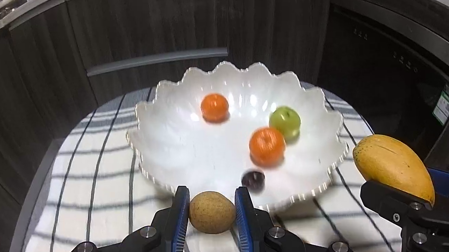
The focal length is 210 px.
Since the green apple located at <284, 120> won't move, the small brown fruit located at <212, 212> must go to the right in the image to meet it.
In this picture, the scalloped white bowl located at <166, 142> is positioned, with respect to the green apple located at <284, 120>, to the left.
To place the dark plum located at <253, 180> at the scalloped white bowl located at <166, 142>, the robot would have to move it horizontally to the left in the image.
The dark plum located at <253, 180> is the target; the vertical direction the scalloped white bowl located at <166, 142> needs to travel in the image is down.
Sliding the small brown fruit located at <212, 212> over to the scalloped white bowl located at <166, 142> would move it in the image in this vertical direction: up.
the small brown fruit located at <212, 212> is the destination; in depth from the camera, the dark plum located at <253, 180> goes closer
